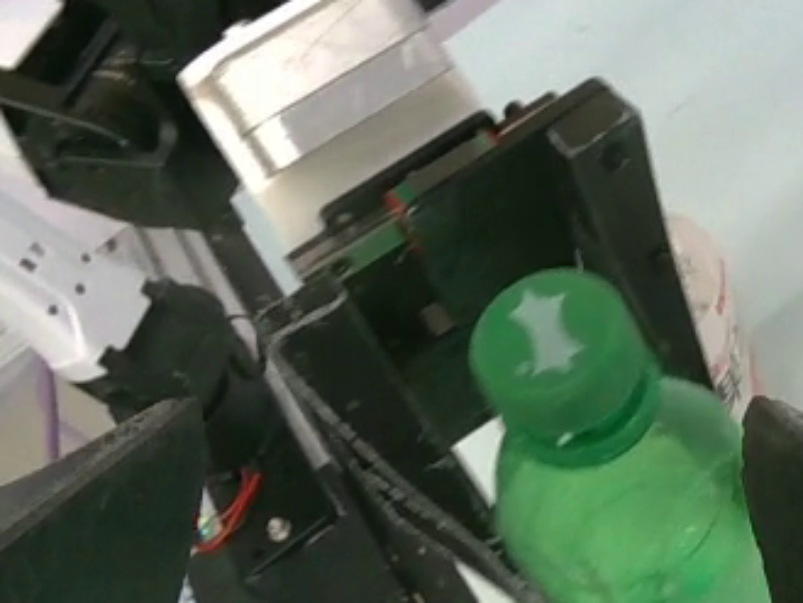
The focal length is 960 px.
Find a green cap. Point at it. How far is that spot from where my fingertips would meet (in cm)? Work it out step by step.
Where the fingertips would meet: at (469, 419), depth ≈ 14.9 cm
Green cap: at (560, 355), depth ≈ 16.5 cm
Forward = object depth − fingertip depth = 16.5 − 14.9 = 1.6 cm
Right of the fingertips ≈ 1.6 cm
Down from the fingertips ≈ -0.9 cm
Total distance = √(forward² + right² + down²) = √(1.6² + 1.6² + (-0.9)²) = 2.4 cm
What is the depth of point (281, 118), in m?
0.175
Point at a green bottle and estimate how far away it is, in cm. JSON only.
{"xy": [621, 513], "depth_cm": 18.6}
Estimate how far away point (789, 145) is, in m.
0.632
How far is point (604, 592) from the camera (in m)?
0.196
